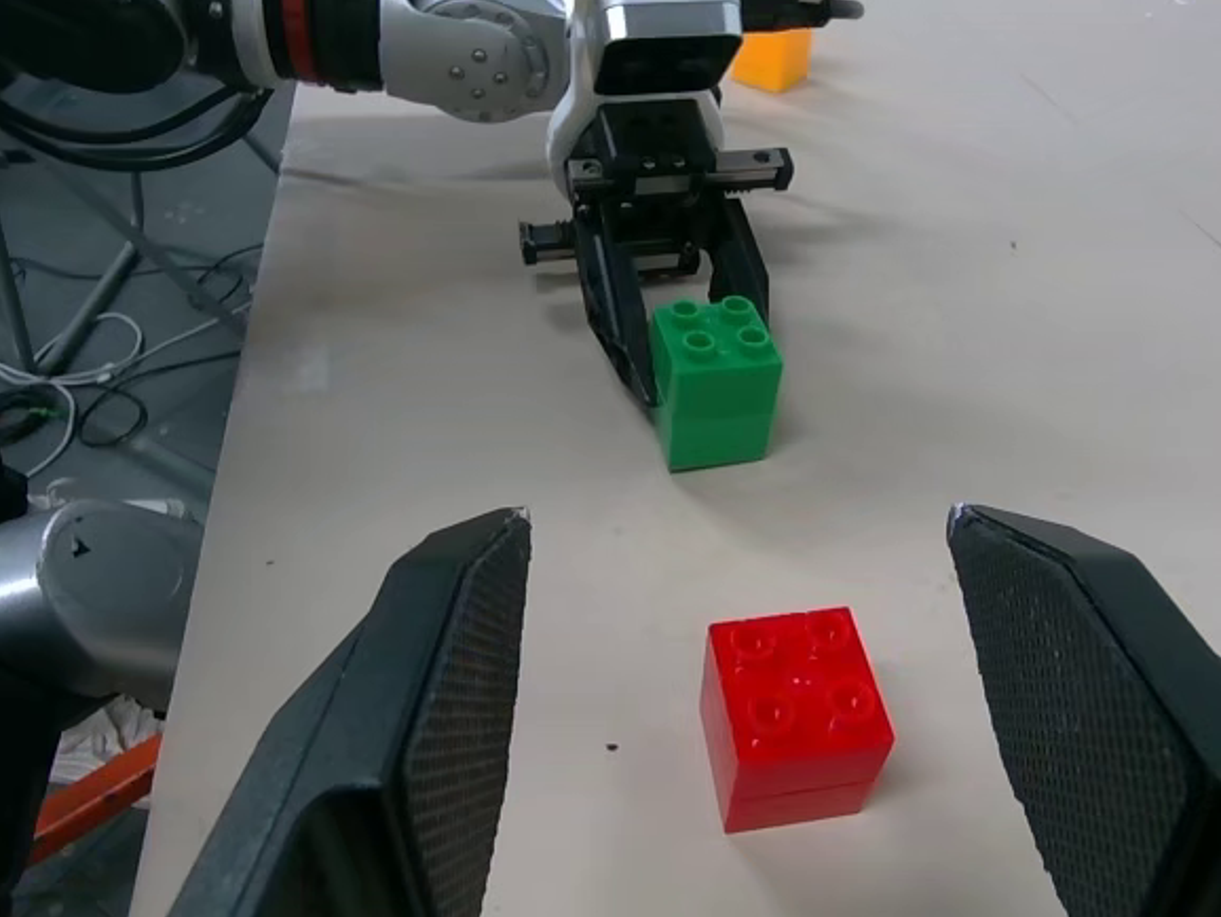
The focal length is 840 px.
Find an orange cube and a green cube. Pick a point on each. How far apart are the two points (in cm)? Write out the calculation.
Orange cube: pixel (772, 58), depth ≈ 40.7 cm
Green cube: pixel (717, 358), depth ≈ 21.8 cm
Difference across the image ≈ 17.2 cm
Depth difference = 40.7 - 21.8 = 18.9 cm
Total distance = √(difference across the image² + depth difference²) = √(17.2² + 18.9²) = 25.6 cm
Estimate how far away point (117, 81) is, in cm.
27.5
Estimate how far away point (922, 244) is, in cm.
32.8
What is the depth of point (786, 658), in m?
0.162
